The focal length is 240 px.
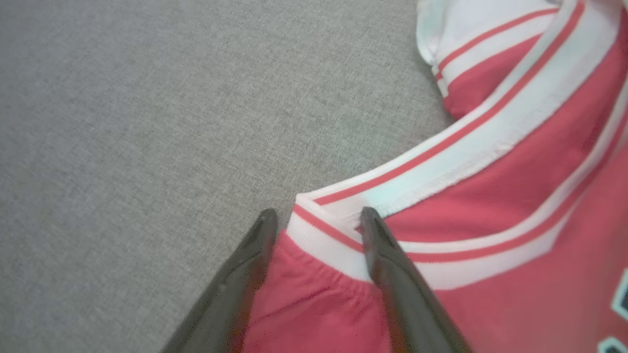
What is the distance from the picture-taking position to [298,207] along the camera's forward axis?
0.327 feet

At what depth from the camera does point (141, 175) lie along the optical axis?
0.360 ft

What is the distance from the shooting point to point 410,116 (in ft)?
0.37

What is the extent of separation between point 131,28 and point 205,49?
58 millimetres

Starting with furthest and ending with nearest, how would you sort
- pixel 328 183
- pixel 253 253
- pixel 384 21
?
pixel 384 21
pixel 328 183
pixel 253 253

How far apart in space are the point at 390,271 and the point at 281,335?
0.04 metres

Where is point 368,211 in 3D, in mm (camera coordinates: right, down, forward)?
(22, 6, 96)

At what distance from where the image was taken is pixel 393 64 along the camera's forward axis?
0.411 feet

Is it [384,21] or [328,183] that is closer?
[328,183]

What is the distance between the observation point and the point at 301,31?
136 mm

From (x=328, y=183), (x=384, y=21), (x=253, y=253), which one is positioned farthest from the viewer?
(x=384, y=21)

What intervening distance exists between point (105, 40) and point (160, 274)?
151 millimetres

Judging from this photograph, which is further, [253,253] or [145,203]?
[145,203]

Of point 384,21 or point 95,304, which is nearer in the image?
point 95,304

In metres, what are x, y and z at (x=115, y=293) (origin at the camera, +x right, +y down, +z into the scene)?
(-0.080, 0.039, 0.095)

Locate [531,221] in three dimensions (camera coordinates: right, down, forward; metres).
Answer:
(0.080, 0.009, 0.087)

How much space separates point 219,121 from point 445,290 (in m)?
0.12

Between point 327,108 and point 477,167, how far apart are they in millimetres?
69

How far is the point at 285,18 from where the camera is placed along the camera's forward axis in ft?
0.46

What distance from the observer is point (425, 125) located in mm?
112

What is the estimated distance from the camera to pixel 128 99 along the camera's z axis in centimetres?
12.5

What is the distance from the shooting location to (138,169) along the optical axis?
11.1cm

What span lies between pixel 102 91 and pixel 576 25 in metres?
0.22
